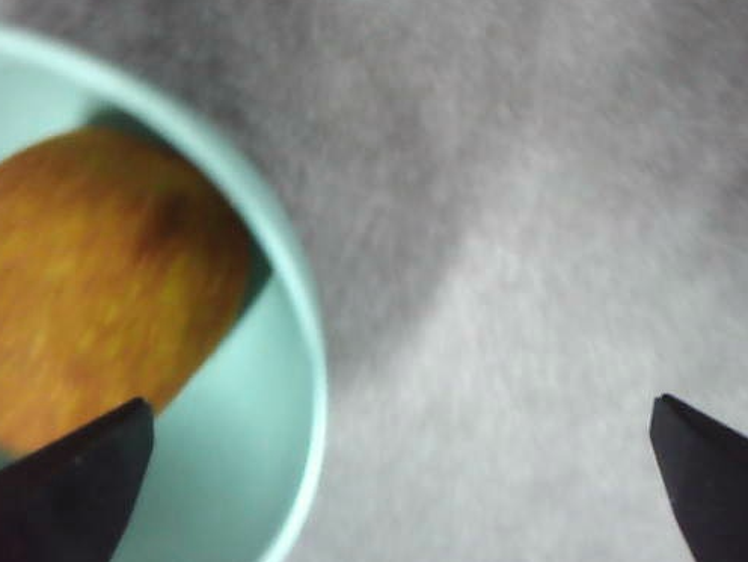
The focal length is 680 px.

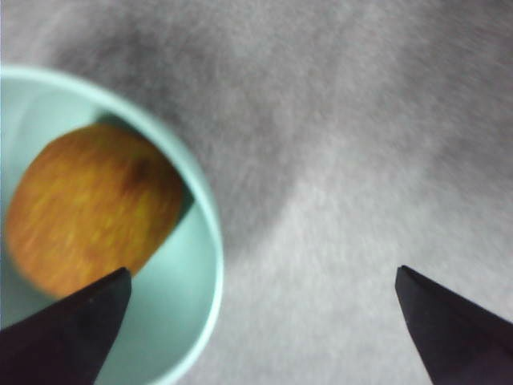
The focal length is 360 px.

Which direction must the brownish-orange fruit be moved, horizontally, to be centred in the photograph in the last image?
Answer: right
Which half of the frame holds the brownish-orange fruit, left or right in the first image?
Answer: left
